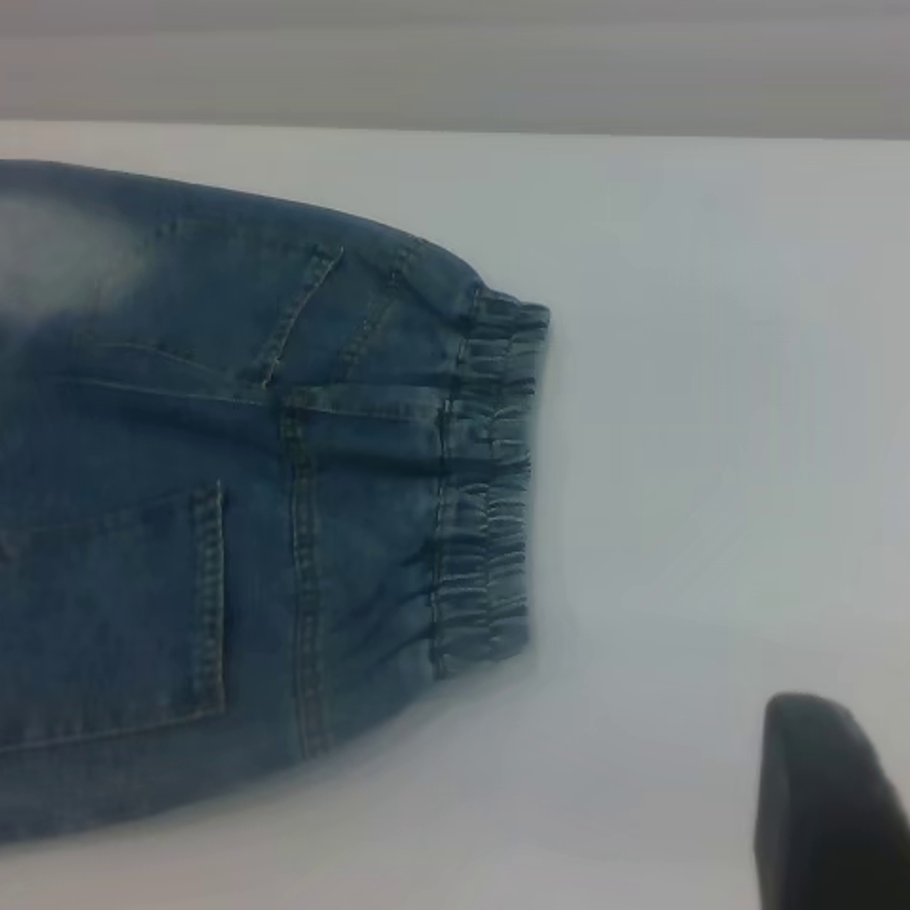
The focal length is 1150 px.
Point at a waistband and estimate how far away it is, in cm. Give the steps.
Pixel: (480, 486)
Endpoints: (442, 482), (525, 487)
Size in the image = √((525 - 442)² + (487 - 482)²) = 83 px
True size ≈ 3.9 cm
Depth = focal length · true size / size in the image = 1150 · 3.9 / 83 = 54.0 cm
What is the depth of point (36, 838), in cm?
44.3
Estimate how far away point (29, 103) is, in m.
0.814
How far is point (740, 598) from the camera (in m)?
0.498
